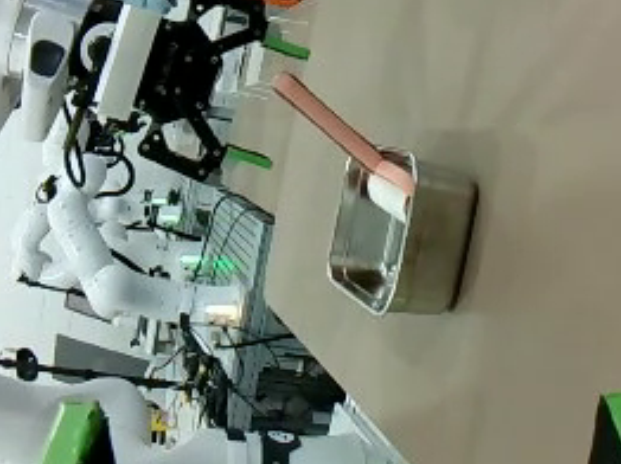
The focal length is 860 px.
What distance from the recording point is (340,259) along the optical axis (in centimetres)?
79.1

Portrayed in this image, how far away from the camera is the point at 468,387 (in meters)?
0.608

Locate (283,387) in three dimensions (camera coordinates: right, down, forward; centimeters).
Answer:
(-7.6, 41.9, 230.2)

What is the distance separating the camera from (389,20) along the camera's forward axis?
915 millimetres

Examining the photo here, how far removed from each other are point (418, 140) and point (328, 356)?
0.898 ft

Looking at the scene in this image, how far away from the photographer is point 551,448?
0.487 meters

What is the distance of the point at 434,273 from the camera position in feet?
2.069

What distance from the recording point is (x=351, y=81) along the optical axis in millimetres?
1021

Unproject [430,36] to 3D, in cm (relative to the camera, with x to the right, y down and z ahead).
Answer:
(11.2, -18.4, 79.1)

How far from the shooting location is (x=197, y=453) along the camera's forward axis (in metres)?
1.082

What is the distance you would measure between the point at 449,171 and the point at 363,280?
0.543 ft

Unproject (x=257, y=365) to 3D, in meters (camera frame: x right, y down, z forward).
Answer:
(-0.140, 0.347, 2.214)

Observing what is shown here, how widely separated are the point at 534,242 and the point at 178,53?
0.951 feet

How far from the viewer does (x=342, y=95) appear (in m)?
1.057

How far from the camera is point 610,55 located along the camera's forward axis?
493 mm
